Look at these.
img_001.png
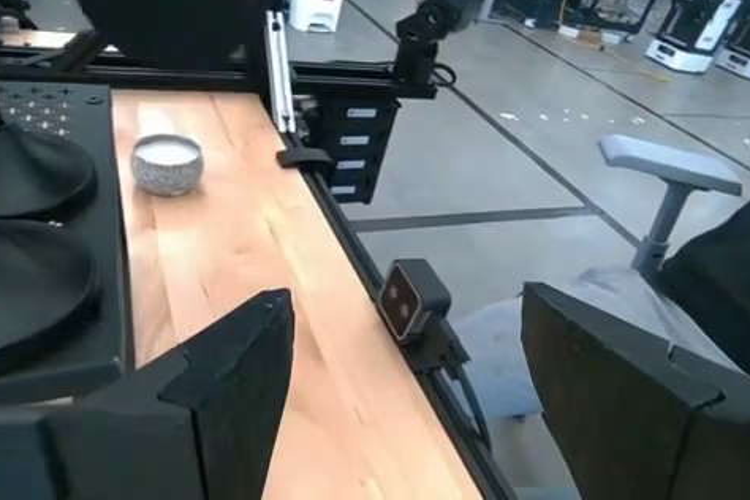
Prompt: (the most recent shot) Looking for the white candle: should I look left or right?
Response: left

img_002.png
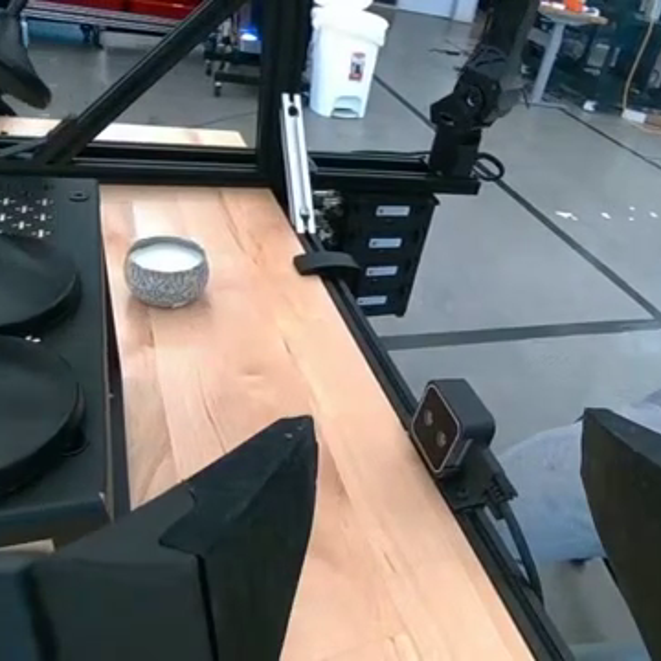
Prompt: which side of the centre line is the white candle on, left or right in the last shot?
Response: left

